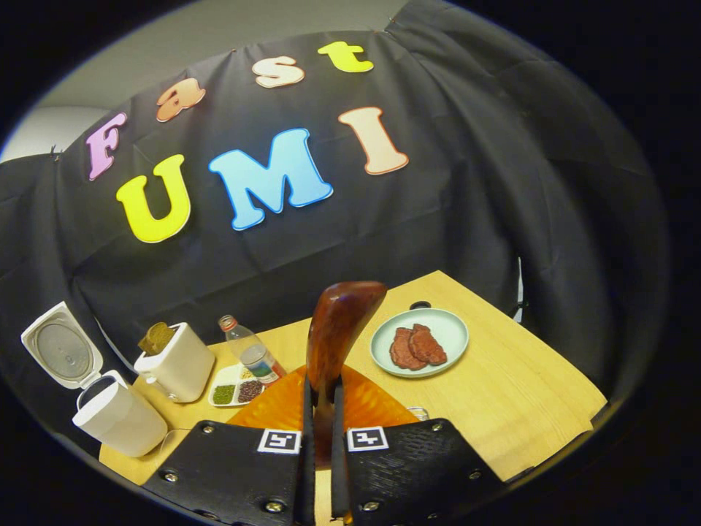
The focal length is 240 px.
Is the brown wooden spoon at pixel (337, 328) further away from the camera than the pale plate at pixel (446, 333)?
Nope.
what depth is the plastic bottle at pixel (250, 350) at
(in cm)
Around 37.0 centimeters.
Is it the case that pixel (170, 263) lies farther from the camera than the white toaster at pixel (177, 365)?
Yep.
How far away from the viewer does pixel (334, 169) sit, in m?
Depth: 0.701 meters.
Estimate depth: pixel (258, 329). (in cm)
It's roughly 78.4 centimeters from the lens.
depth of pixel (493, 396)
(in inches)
Pixel (493, 396) sits about 10.4 inches away.
